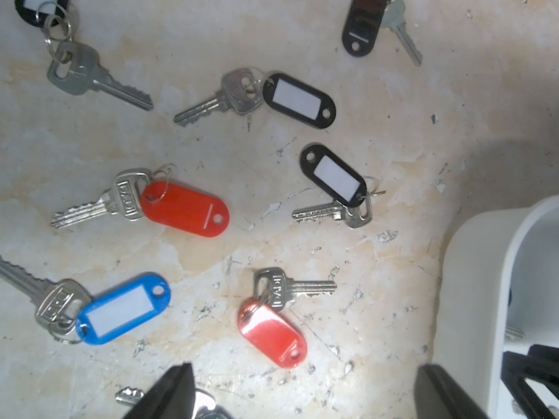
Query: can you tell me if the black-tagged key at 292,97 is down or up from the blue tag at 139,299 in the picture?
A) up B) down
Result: A
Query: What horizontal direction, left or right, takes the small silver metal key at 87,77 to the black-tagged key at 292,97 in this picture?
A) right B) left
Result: A
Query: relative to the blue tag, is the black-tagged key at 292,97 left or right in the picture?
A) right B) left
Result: A
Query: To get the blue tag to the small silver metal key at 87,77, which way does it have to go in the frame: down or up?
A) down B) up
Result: B
